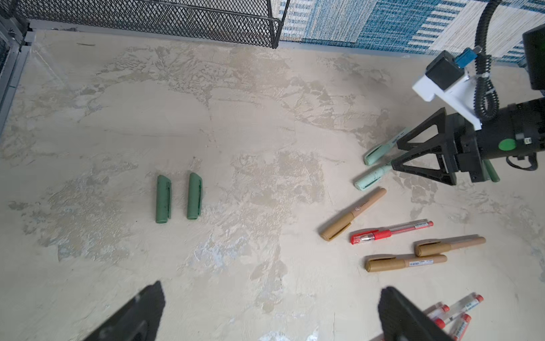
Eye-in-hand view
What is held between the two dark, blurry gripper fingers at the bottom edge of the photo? Nothing, they're apart.
From this vantage point, how far off is pixel (285, 37)? The depth is 480 mm.
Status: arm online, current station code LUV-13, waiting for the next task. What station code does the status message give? The station code is LUV-13.
Depth reading at pixel (96, 336)? Looks like 67 mm.
How far is the gold pens near (353, 215) from where the picture was taken? I'd estimate 330 mm.
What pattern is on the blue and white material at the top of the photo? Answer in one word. Striped
Of pixel (234, 119) and pixel (152, 316), which one is farther from the camera? Pixel (234, 119) is further away.
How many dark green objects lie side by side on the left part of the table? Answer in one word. Two
